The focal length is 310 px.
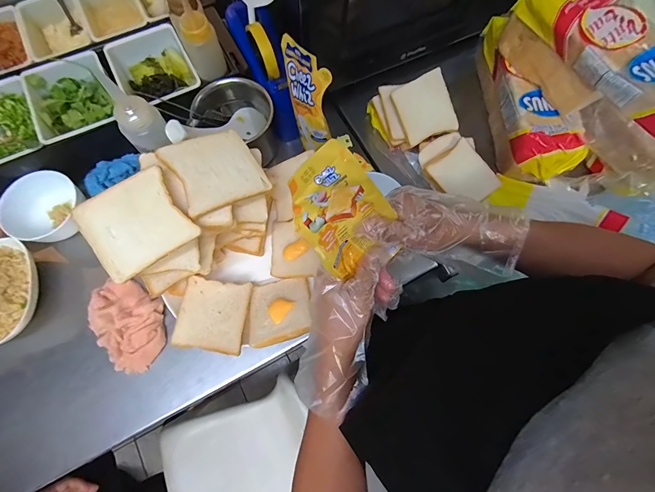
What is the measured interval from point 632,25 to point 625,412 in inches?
19.77

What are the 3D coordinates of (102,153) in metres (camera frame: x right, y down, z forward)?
(-0.369, -0.151, 0.507)

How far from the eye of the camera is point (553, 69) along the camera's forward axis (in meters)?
0.444

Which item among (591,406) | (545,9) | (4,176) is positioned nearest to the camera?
(591,406)

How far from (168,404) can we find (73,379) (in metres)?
0.153

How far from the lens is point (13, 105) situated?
467 millimetres

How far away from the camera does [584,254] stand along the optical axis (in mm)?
306

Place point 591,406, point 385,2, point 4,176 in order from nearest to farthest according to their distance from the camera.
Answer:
point 591,406
point 4,176
point 385,2

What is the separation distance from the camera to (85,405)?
0.428 metres

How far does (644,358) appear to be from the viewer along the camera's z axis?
17.7cm

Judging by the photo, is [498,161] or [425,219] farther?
[498,161]

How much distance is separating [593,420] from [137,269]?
0.377 meters

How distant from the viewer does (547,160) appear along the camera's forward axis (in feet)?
1.470

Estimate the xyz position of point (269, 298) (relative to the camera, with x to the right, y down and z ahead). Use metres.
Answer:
(-0.080, 0.072, 0.430)

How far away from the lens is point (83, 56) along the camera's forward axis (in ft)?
1.549

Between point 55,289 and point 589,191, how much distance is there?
0.794m

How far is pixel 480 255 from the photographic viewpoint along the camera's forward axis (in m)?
0.314

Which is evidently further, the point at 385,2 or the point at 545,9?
the point at 385,2

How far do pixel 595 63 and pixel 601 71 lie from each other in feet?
0.041

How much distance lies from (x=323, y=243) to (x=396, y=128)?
0.978ft

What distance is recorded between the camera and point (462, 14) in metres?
0.562

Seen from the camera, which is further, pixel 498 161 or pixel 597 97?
pixel 498 161

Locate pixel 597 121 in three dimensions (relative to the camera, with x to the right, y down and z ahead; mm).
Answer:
(413, -190, 474)
